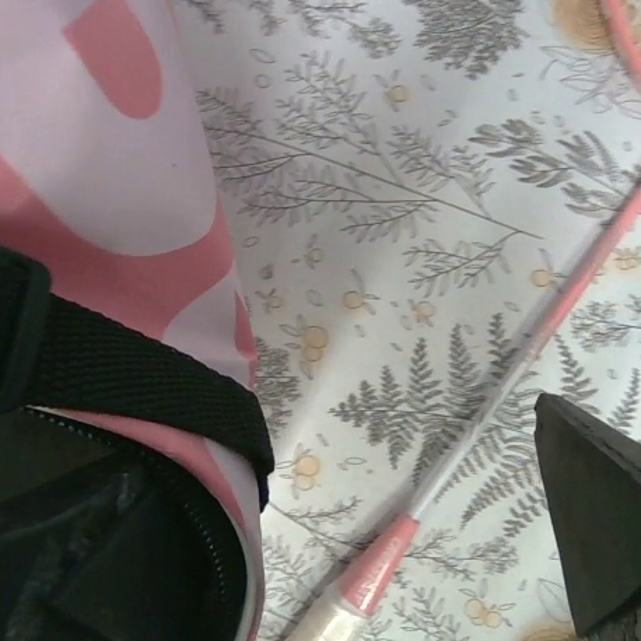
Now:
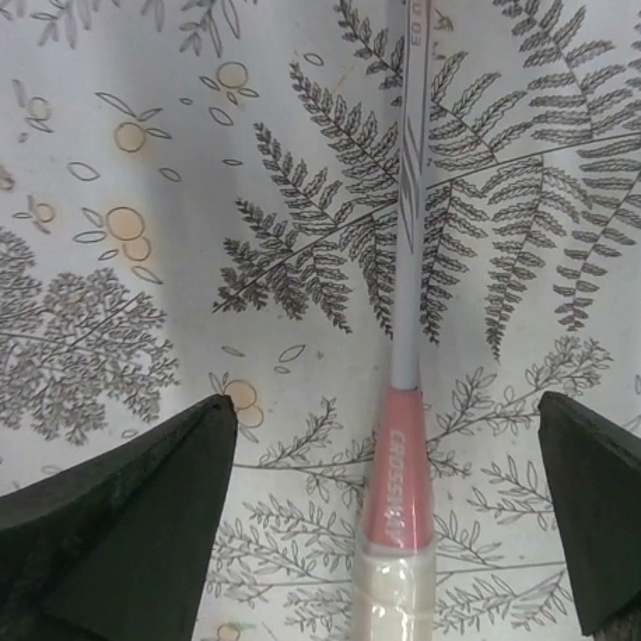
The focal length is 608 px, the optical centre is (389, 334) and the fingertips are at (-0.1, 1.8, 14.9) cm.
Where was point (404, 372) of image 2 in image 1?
[420, 509]
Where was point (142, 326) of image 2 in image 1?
[280, 394]
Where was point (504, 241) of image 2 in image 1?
[501, 470]
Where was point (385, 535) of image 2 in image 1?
[354, 596]
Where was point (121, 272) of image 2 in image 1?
[292, 358]
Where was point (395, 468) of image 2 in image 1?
[384, 559]
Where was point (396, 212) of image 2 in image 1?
[462, 424]
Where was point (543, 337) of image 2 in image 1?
[490, 531]
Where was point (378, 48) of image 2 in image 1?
[501, 345]
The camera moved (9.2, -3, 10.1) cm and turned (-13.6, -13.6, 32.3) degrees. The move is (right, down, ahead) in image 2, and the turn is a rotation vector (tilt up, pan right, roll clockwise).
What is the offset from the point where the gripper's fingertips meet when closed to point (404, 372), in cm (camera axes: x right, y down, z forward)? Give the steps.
In image 1: (420, 509)
Lens distortion: small
Without the rotation = (420, 509) rotated by (13.6, 13.6, -32.3) degrees = (611, 287)
Shift in x = 611 - 404 = 207 px
Pixels from centre = 611 - 389 = 222 px
Depth = (focal length * move right - pixels from centre * move ahead) / shift = (608 * 9.2 - 222 * 10.1) / 207 = (5593.6 - 2242.2) / 207 = 3351.4 / 207 = 16.2 cm
Right of the camera = (x - centre x) * depth / focal length = (404 - 389) * 16.2 / 608 = 0.4 cm
Down from the camera = (y - centre y) * depth / focal length = (372 - 334) * 16.2 / 608 = 1.0 cm
From the fingertips = (right, down, depth) - fingertips = (0.4, 1.0, 16.2) - (-0.1, 1.8, 14.9) = (0.5, -0.8, 1.3) cm
Between the fingers? maybe
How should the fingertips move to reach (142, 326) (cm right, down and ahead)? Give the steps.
In image 1: (280, 394)
Lens distortion: small
Without the rotation = (280, 394) rotated by (13.6, 13.6, -32.3) degrees = (427, 265)
Shift in x = 427 - 142 = 285 px
Pixels from centre = 427 - 389 = 38 px
Depth = (focal length * move right - pixels from centre * move ahead) / shift = (608 * 9.2 - 38 * 10.1) / 285 = (5593.6 - 383.8) / 285 = 5209.8 / 285 = 18.3 cm
Right of the camera = (x - centre x) * depth / focal length = (142 - 389) * 18.3 / 608 = -7.4 cm
Down from the camera = (y - centre y) * depth / focal length = (326 - 334) * 18.3 / 608 = -0.2 cm
From the fingertips = (right, down, depth) - fingertips = (-7.4, -0.2, 18.3) - (-0.1, 1.8, 14.9) = (-7.3, -2.0, 3.4) cm
Between the fingers? no
